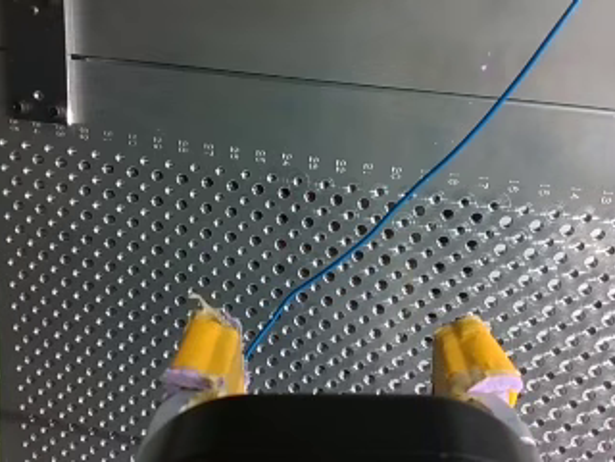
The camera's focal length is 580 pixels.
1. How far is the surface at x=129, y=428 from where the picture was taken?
I'd say 0.517 m.
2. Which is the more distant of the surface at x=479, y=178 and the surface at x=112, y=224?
That would be the surface at x=112, y=224.
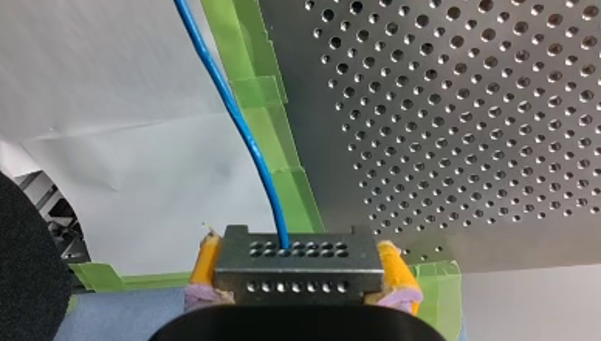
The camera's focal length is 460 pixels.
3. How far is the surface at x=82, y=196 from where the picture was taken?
I'd say 0.522 m.
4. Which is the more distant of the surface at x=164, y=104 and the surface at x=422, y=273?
That would be the surface at x=422, y=273.
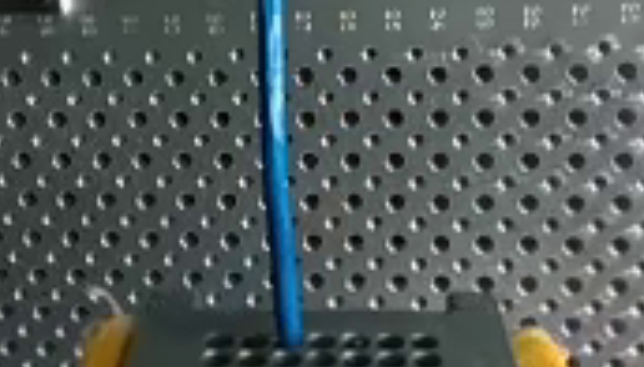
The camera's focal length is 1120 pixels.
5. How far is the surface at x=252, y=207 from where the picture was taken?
I'd say 0.529 m.
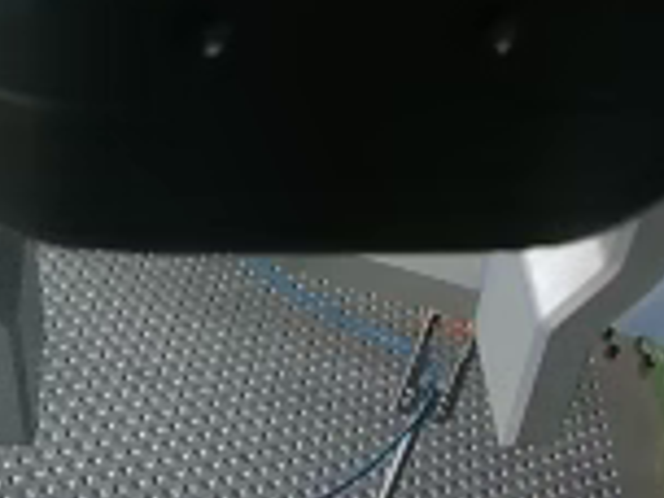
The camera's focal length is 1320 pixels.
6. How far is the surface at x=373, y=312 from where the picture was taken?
I'd say 1.059 m.
